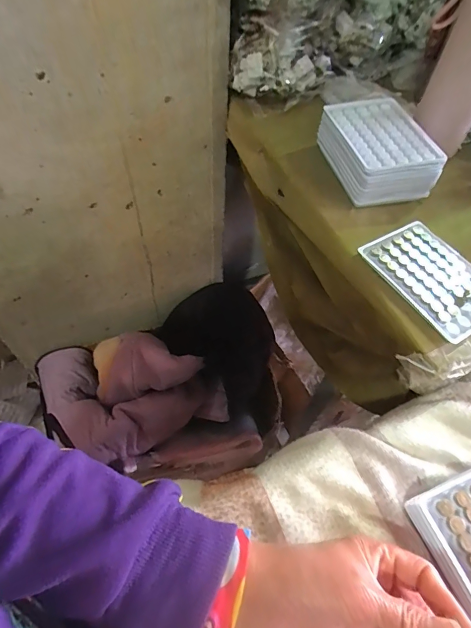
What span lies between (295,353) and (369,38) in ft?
2.214

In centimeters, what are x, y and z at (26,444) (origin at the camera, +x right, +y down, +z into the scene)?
(-13.9, 8.7, 26.2)

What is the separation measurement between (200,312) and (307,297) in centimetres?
36.1

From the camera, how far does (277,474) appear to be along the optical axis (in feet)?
1.021

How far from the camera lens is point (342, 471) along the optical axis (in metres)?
0.311

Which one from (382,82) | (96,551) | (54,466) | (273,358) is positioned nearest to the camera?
(96,551)

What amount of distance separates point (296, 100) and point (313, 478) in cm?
49.1

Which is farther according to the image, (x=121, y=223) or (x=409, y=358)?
(x=121, y=223)

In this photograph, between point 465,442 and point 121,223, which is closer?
point 465,442

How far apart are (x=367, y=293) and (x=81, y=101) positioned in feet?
1.350

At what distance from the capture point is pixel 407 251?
0.400 m

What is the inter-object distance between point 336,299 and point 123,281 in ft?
1.528

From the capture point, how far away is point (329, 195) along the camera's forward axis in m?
0.453

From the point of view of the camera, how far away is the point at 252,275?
4.084ft

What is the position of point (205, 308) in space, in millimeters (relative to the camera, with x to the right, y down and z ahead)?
(-62, -12, 832)

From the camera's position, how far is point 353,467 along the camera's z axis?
0.314 metres

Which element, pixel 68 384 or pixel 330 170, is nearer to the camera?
pixel 330 170

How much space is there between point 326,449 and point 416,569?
103 mm

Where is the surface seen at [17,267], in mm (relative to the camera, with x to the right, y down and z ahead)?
(-353, -75, 639)

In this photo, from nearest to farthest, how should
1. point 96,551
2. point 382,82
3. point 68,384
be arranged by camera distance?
point 96,551 → point 382,82 → point 68,384

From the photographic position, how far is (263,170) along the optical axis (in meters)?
0.516

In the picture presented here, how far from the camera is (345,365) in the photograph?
1.533 feet

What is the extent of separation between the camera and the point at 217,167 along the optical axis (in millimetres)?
638
